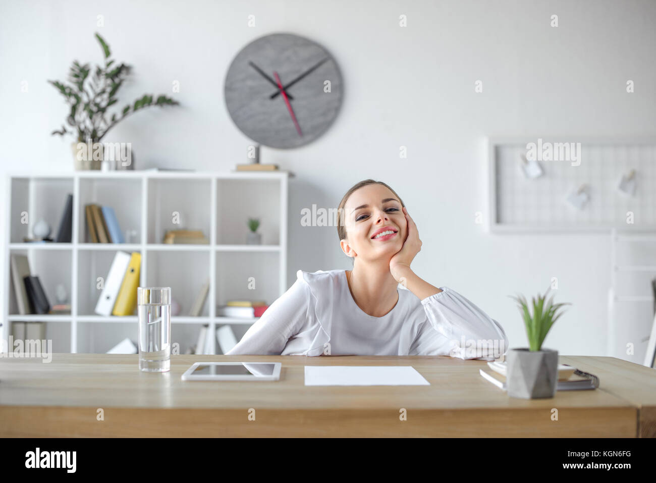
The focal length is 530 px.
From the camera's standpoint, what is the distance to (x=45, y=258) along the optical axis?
3225 millimetres

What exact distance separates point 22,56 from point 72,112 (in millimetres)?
636

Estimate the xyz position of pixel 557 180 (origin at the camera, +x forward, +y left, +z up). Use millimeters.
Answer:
(3262, -1412, 375)

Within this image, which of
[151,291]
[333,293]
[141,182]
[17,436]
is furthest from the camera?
[141,182]

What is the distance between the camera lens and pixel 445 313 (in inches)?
53.8

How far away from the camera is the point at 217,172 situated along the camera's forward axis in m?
2.99

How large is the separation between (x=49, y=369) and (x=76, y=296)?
1.96 meters

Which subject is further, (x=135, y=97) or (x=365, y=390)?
(x=135, y=97)

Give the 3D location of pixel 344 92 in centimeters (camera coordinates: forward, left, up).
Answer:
(325, -10, 92)

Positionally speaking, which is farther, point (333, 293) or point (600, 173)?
point (600, 173)

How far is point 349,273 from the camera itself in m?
1.68

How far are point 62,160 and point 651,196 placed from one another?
361 centimetres

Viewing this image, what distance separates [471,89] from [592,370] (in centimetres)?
244

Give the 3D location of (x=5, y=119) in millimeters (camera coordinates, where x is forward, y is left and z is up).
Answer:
(3305, 2008, 760)

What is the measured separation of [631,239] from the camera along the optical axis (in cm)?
320

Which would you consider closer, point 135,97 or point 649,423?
point 649,423

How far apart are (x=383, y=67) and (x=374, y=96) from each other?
189 mm

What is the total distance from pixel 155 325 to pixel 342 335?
1.90 feet

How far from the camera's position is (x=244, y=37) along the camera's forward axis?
10.7 ft

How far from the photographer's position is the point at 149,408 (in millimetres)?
822

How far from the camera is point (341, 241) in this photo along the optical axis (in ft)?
5.77

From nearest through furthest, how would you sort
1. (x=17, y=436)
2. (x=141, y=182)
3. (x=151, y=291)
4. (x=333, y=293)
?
1. (x=17, y=436)
2. (x=151, y=291)
3. (x=333, y=293)
4. (x=141, y=182)

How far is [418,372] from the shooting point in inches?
43.8
